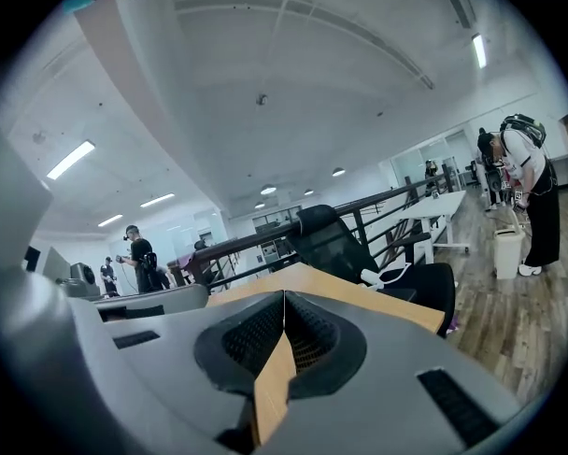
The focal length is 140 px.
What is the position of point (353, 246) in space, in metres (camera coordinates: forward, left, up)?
(0.991, -0.521, -0.142)

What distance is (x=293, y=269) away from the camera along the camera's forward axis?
2.894ft

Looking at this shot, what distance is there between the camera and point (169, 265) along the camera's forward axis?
82.9 centimetres

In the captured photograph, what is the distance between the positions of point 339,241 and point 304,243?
0.286 meters

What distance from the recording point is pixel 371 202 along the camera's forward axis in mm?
1352

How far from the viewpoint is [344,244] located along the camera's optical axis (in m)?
0.986

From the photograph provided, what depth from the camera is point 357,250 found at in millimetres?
972

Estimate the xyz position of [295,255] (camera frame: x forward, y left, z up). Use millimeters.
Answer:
(1096, -91, -221)

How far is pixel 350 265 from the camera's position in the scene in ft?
2.899

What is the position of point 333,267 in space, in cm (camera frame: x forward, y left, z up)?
(85.4, -31.7, -25.7)

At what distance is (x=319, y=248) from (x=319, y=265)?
0.119 metres

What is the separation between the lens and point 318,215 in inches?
39.07

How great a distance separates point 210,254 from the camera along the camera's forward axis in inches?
35.87

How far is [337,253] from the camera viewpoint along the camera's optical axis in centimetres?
92.5
